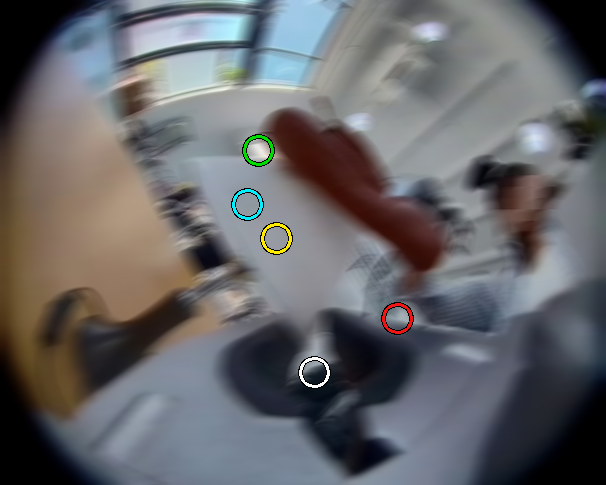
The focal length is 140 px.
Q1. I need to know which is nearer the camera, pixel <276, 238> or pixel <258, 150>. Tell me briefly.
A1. Pixel <276, 238> is nearer.

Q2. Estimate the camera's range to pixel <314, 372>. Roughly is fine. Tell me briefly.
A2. Estimated at 3 ft.

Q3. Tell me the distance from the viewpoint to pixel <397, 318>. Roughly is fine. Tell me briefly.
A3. 8 ft from the camera.

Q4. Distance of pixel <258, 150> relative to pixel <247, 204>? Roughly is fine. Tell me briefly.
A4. My estimate is 12 ft.

